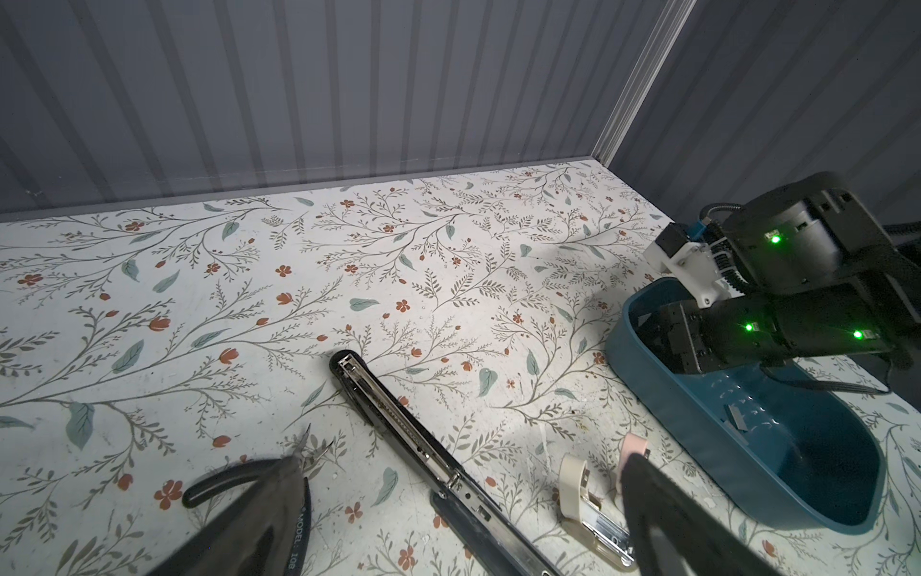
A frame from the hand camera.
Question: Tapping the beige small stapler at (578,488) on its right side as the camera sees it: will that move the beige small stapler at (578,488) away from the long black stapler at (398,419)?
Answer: no

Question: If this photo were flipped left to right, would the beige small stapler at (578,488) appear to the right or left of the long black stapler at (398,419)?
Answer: left

